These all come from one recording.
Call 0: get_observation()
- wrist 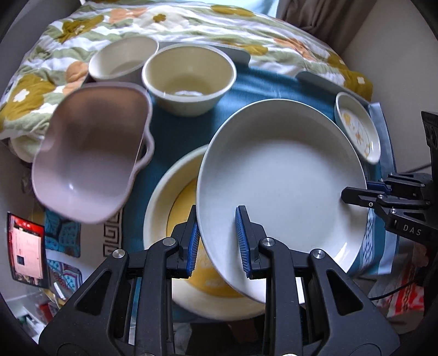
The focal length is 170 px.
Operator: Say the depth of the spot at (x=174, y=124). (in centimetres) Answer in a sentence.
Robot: The spot at (x=174, y=124) appears at a camera distance of 20.6 centimeters.
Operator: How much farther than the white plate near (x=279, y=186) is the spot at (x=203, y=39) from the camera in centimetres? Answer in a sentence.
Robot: Seen from the camera, the spot at (x=203, y=39) lies further off than the white plate near (x=279, y=186) by about 39.2 centimeters.
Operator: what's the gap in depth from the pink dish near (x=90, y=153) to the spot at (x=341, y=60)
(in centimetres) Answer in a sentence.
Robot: The range offset of the spot at (x=341, y=60) beyond the pink dish near (x=90, y=153) is 56.3 centimeters.
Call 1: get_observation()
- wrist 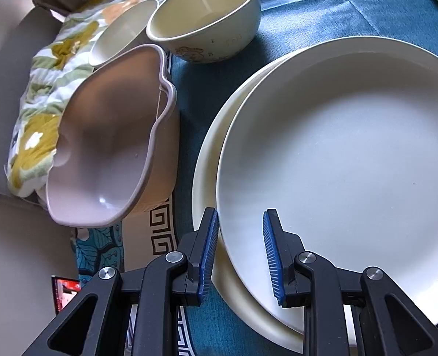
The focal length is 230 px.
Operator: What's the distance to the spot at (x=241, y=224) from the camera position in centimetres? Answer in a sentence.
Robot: Relative to the camera, the spot at (x=241, y=224) sits at a depth of 11.2 centimeters.
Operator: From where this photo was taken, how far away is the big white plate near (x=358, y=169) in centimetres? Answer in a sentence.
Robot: Measured from the camera, the big white plate near (x=358, y=169) is 11.4 centimeters away.
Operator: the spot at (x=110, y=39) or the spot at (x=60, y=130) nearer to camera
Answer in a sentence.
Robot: Between the spot at (x=110, y=39) and the spot at (x=60, y=130), the one that comes first in depth is the spot at (x=60, y=130).
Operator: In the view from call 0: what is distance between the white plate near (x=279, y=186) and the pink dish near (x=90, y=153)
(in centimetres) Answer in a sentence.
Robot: The actual distance between the white plate near (x=279, y=186) and the pink dish near (x=90, y=153) is close to 22.2 centimeters.
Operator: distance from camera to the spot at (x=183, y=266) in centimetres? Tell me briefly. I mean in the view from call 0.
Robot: The spot at (x=183, y=266) is at a depth of 6.7 centimeters.
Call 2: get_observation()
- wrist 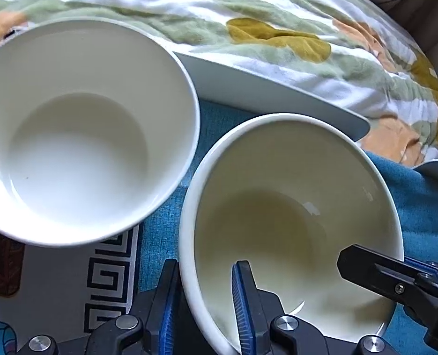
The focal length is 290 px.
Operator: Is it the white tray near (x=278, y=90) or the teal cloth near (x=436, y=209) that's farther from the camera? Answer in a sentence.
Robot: Between the teal cloth near (x=436, y=209) and the white tray near (x=278, y=90), the one that lies farther from the camera is the teal cloth.
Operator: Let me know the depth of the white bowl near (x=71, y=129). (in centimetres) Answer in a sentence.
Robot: Relative to the camera, the white bowl near (x=71, y=129) sits at a depth of 14.5 centimeters.
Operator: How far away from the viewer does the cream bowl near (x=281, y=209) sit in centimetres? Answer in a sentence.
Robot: Seen from the camera, the cream bowl near (x=281, y=209) lies at a depth of 15.1 centimeters.
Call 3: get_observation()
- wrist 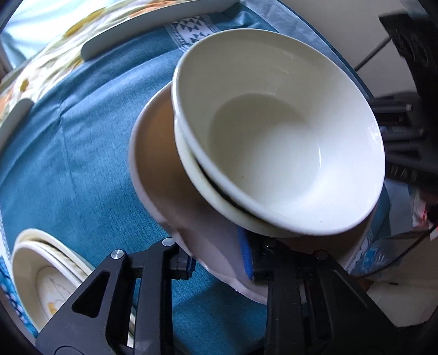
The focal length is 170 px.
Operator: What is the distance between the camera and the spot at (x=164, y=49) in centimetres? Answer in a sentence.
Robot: In this image, the depth of the spot at (x=164, y=49) is roughly 14.8 centimeters.
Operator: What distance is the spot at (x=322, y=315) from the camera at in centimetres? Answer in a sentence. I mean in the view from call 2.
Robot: The camera sees the spot at (x=322, y=315) at a depth of 13.0 centimeters.
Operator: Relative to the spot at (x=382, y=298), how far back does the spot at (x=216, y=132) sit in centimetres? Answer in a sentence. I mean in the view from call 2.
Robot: Depth-wise, the spot at (x=216, y=132) exceeds the spot at (x=382, y=298) by 6.1 centimeters.
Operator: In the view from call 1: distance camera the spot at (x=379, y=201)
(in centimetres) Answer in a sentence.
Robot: Looking through the camera, the spot at (x=379, y=201) is about 10.6 centimeters away.
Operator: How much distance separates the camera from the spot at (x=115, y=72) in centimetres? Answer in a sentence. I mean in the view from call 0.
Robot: Measured from the camera, the spot at (x=115, y=72) is 20.8 centimeters away.
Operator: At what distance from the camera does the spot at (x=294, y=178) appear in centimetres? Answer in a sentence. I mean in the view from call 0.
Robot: The spot at (x=294, y=178) has a depth from the camera of 14.6 centimeters.
